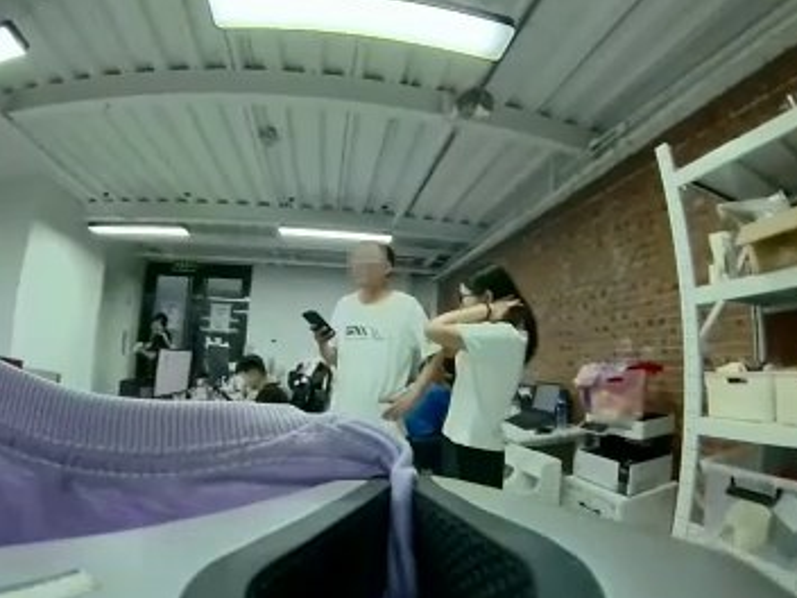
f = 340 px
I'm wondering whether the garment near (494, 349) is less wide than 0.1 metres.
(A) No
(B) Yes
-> A
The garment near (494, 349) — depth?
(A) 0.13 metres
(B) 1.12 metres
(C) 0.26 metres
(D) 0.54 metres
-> B
